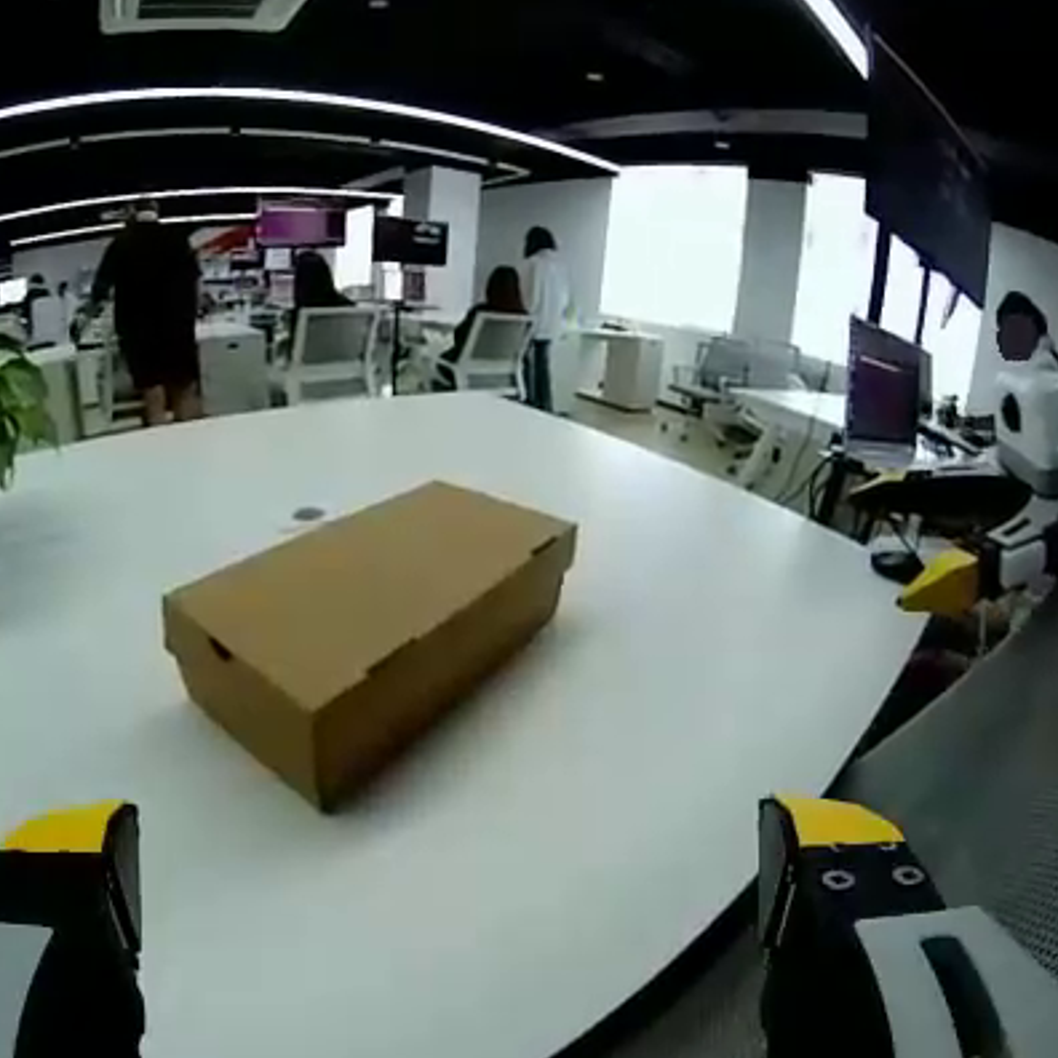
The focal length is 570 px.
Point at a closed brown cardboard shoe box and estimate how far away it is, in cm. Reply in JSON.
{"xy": [370, 621], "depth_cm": 33.3}
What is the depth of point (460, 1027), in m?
0.198
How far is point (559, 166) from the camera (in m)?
5.485
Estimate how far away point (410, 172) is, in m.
5.868
